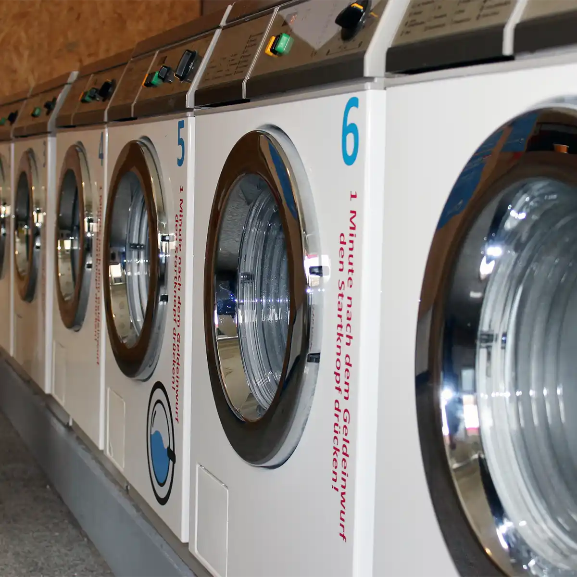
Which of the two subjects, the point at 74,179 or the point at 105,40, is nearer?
the point at 74,179

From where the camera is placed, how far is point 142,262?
1.88 m

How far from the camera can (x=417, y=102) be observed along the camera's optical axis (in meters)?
0.85

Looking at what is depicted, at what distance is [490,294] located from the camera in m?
0.80

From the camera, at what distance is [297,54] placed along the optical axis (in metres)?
1.09

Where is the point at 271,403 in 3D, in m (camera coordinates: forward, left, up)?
(1.10, 0.02, -0.17)

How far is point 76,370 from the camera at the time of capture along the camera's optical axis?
2.20 m

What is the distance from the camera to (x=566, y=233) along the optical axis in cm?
77

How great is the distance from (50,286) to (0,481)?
2.15ft

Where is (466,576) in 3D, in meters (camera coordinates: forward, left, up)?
(0.76, -0.19, -0.30)

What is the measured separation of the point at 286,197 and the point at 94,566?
1308 millimetres

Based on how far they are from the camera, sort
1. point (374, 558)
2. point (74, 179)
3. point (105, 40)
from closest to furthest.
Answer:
point (374, 558) → point (74, 179) → point (105, 40)

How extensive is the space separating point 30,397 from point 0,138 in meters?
1.21

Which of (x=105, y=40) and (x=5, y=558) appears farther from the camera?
(x=105, y=40)

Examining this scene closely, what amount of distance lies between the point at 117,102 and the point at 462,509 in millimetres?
1433

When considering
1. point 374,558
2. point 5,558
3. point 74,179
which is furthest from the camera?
point 74,179

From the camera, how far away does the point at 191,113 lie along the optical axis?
1.44 m

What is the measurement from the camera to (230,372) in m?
1.31

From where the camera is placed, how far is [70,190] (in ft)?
7.61

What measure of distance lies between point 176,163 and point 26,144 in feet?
4.87

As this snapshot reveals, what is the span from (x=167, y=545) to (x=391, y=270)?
3.16ft

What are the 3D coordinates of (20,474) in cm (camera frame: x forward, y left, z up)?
(248, 91, -63)

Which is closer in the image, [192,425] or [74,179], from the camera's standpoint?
[192,425]
